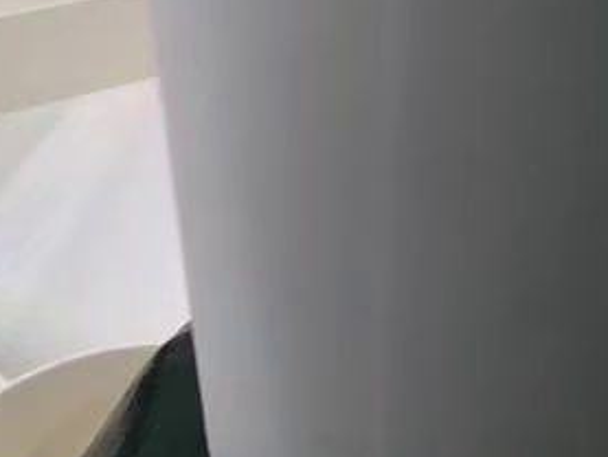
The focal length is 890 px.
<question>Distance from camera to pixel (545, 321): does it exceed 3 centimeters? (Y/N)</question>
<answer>Y</answer>
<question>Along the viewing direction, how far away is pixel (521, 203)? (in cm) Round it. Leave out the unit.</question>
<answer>4</answer>
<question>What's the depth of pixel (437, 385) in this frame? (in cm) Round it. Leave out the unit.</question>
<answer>5</answer>
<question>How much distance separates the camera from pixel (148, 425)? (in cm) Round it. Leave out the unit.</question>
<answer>7</answer>
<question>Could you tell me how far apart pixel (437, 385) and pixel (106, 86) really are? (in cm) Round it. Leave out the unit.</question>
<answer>24</answer>
